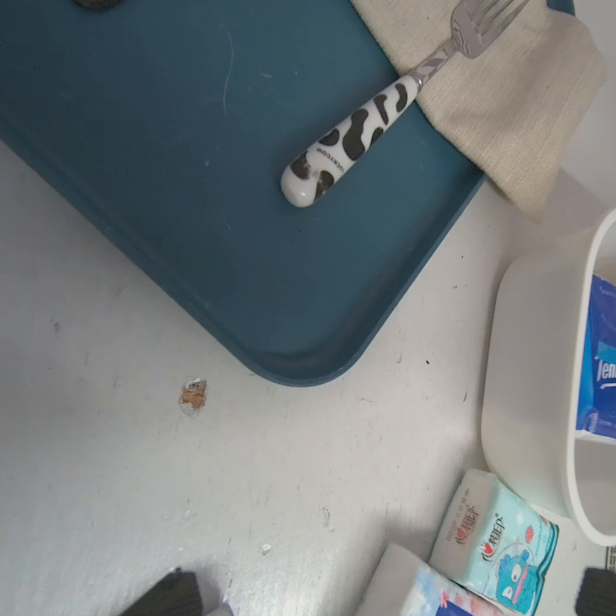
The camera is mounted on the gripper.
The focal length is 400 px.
**Right or left: which way to slide the gripper toward the fork?**
Right.

**nearest to the jaws — the beige cloth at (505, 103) or the blue tray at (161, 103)?**
The blue tray.

**In this image, how far are the gripper's fingertips from the white storage box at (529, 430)?**
14.3 centimetres.

**how far do the fingers have to go forward to get to the fork**
20.7 centimetres.

**Which one, up or down in the camera frame, makes the tool point straight at the fork?**
Up.

